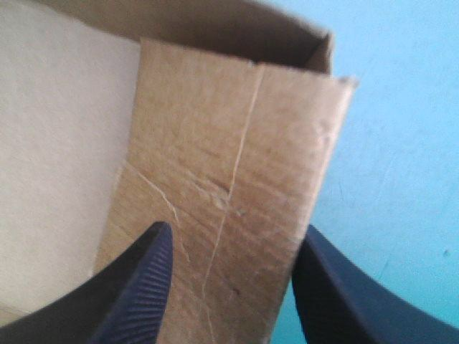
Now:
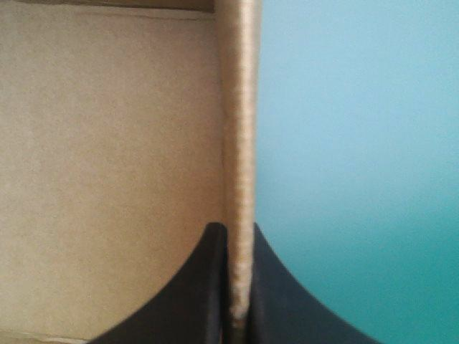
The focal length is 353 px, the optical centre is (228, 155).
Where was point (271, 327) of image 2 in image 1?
on the gripper
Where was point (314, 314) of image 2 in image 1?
on the gripper
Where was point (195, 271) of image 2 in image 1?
on the gripper
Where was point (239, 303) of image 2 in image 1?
moved
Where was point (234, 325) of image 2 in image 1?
moved
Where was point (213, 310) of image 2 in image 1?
on the gripper
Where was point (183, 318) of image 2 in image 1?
on the gripper
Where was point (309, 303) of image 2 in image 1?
on the gripper
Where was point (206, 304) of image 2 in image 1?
on the gripper
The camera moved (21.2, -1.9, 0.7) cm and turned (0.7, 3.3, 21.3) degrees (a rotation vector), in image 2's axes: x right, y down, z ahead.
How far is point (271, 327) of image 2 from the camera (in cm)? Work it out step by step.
In image 1: it moves with the camera, so can't triangulate
Depth ≈ 6.4 cm
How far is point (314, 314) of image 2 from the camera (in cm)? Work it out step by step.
In image 1: it moves with the camera, so can't triangulate
Depth ≈ 6.9 cm
